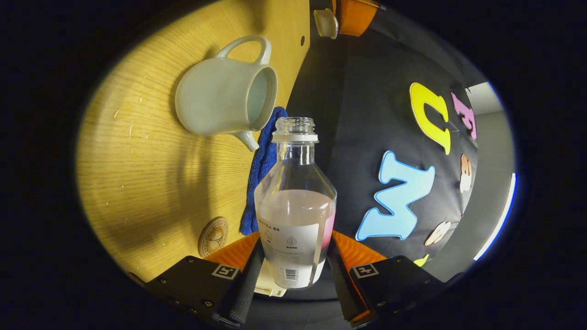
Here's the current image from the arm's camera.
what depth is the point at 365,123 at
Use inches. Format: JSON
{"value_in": 16.3}
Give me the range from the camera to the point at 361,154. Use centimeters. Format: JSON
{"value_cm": 42.0}
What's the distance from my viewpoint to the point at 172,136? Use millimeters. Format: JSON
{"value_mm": 91}
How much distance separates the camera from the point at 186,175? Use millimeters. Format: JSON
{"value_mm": 122}
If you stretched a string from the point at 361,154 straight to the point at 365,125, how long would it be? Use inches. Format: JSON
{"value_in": 4.4}
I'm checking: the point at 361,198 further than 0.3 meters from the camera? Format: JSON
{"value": true}
